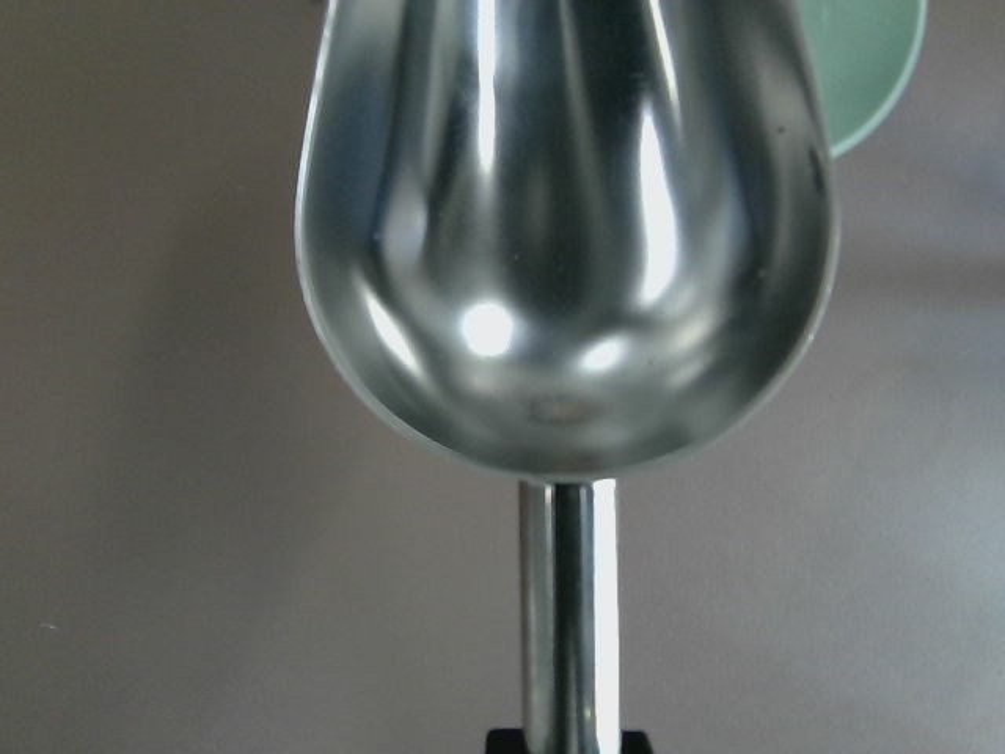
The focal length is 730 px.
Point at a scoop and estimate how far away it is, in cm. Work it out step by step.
Pixel: (567, 208)
Opposite edges: (344, 377), (779, 377)
Apparent span = 779 - 344 = 435 px
Actual span ≈ 7.6 cm
Distance = focal length · actual span / apparent span = 730 · 7.6 / 435 = 12.8 cm
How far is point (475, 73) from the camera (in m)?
0.13
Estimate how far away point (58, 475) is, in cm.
32.2
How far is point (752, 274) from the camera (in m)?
0.13
